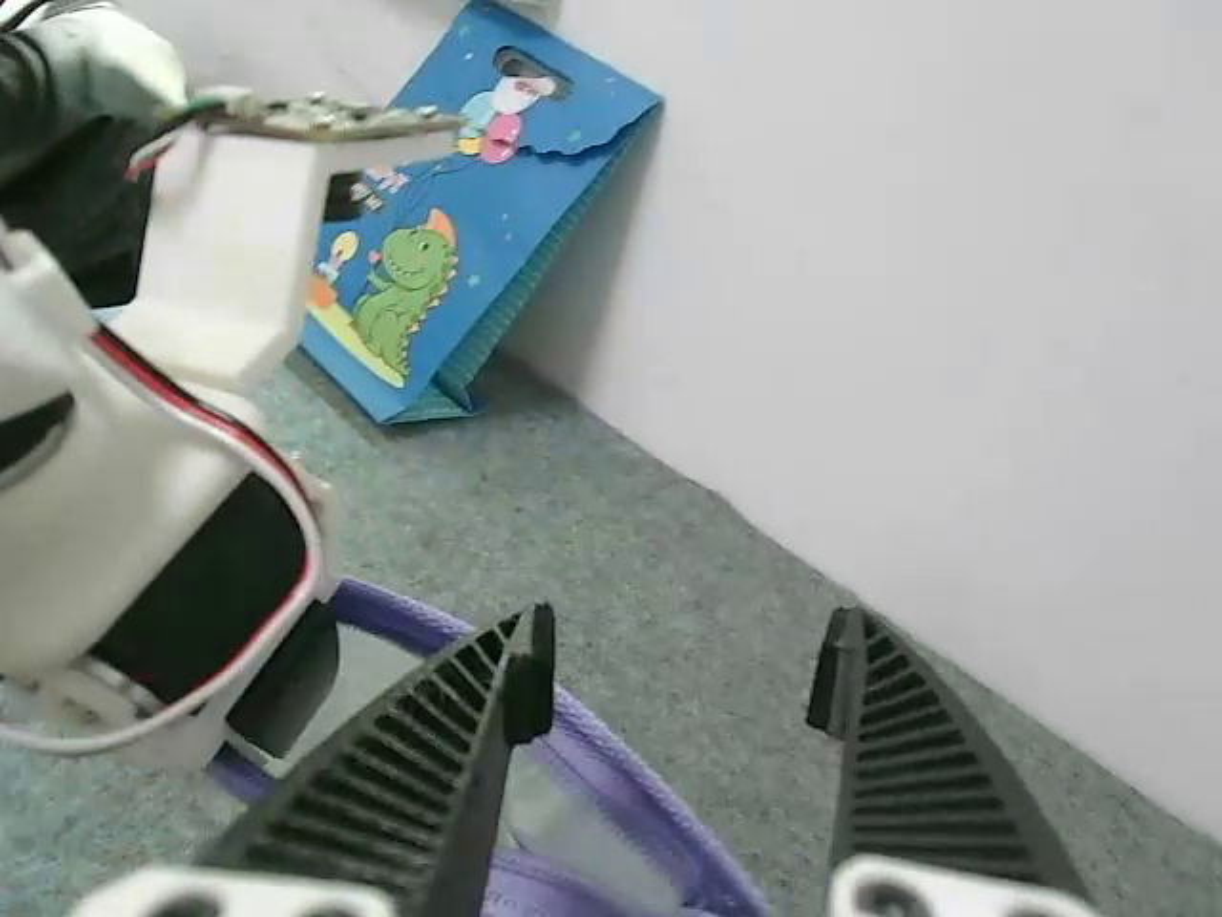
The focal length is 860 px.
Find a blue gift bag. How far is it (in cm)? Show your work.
Pixel: (468, 213)
Edge pixels: (345, 392), (565, 43)
Span in pixels = √((565 - 345)² + (392 - 43)²) = 413 px
True span ≈ 26.0 cm
Distance = focal length · true span / span in pixels = 860 · 26.0 / 413 = 54.1 cm
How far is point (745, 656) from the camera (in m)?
0.44
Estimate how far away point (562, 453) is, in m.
0.55
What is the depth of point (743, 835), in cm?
35.7
